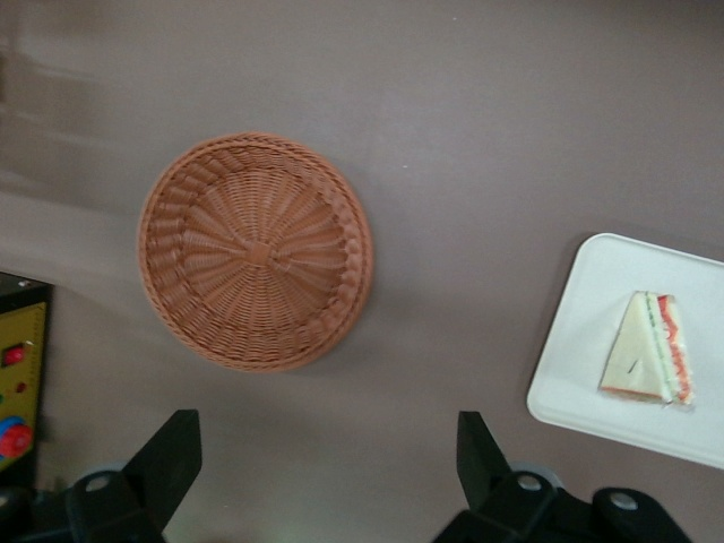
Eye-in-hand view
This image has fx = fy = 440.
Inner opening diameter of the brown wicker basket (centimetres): 27.4
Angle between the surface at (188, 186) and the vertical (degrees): 31
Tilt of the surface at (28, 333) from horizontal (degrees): 86
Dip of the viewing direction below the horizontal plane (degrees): 80
